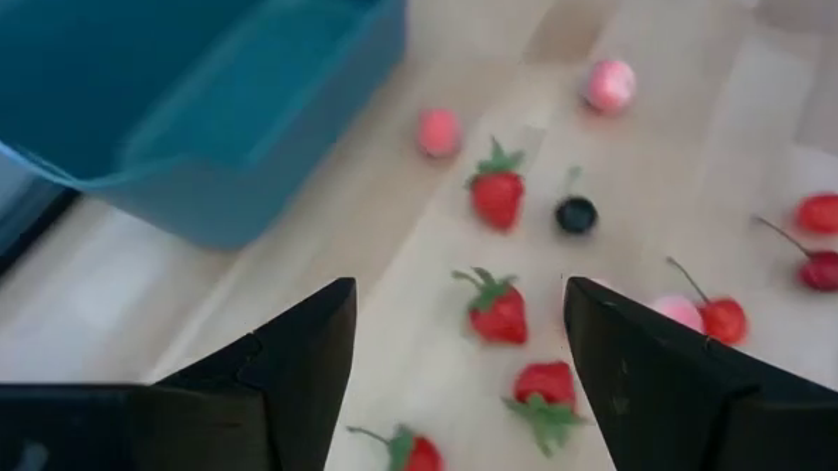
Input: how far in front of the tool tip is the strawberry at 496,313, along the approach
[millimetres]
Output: I'd say 113 mm.
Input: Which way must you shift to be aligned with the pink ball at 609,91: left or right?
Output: right
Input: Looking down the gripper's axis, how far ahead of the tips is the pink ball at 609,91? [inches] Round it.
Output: Approx. 9 in.
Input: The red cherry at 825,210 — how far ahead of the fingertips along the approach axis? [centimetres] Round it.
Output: That'd be 14 cm.
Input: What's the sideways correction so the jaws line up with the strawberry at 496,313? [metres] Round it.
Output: 0.04 m right, more or less.
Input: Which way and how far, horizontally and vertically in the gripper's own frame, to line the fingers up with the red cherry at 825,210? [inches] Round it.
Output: Go 9 in right and 1 in down.
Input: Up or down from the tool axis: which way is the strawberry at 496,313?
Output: You'd move down.
